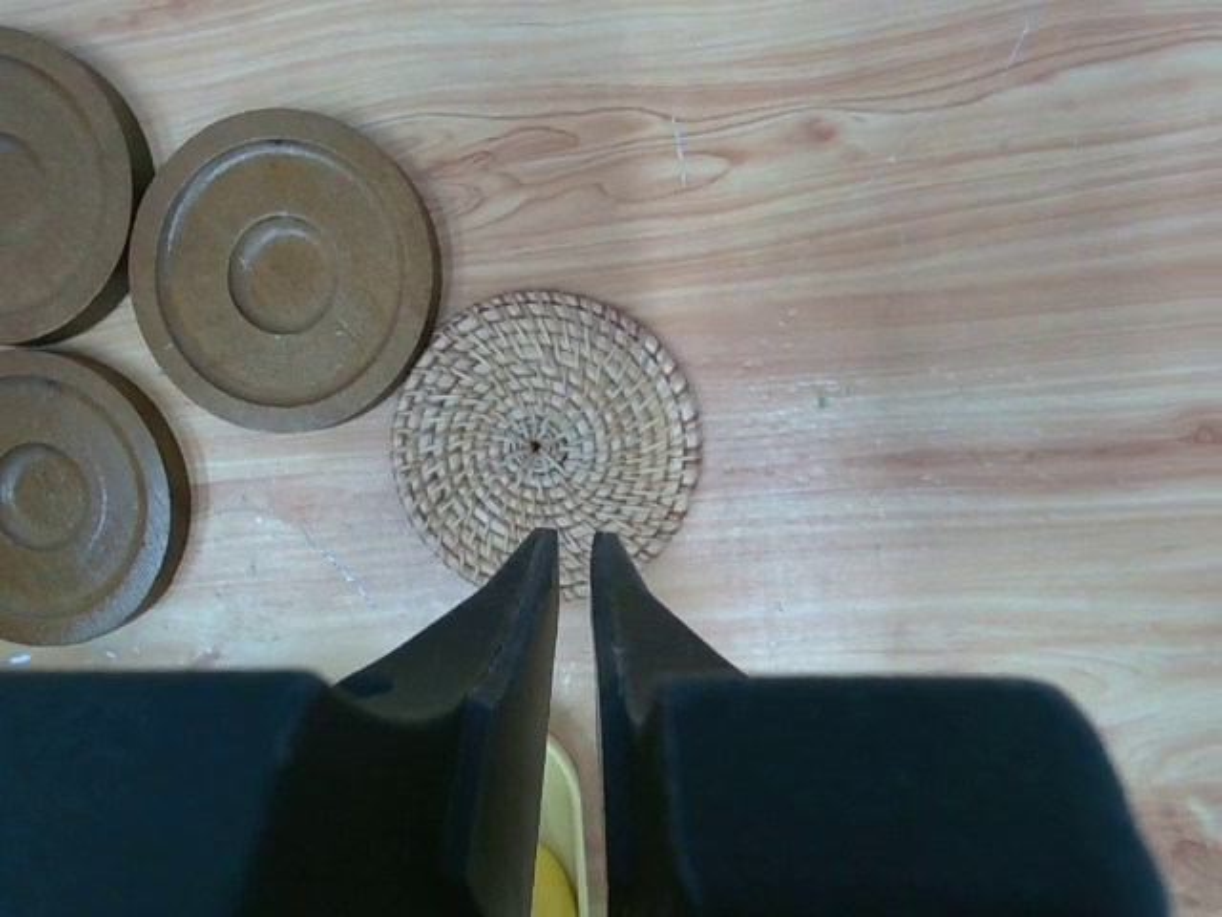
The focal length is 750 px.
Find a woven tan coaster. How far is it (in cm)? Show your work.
Location: (548, 415)
Edges: (396, 420), (698, 466)
Size in pixels = √((698 − 396)² + (466 − 420)²) = 305 px
Physical size ≈ 10.7 cm
Depth = focal length × physical size / size in pixels = 750 × 10.7 / 305 = 26.3 cm
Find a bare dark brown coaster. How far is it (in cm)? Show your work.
Location: (73, 153)
Edges: (75, 60), (75, 331)
Size in pixels = 331 − 60 = 271 px
Physical size ≈ 9.3 cm
Depth = focal length × physical size / size in pixels = 750 × 9.3 / 271 = 25.7 cm
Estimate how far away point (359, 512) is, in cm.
26.8
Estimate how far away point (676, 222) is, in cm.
24.9
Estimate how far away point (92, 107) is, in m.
0.255
